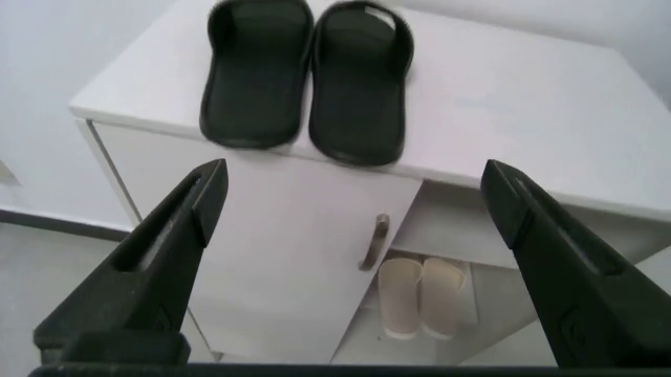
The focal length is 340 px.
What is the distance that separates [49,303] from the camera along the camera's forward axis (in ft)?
2.608

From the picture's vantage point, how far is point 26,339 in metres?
0.759

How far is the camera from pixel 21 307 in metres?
0.799

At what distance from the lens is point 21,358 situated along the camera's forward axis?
741mm

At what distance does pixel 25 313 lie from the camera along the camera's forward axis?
79.2 centimetres

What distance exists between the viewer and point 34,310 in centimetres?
79.7

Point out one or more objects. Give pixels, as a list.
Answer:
- black slippers (257, 85)
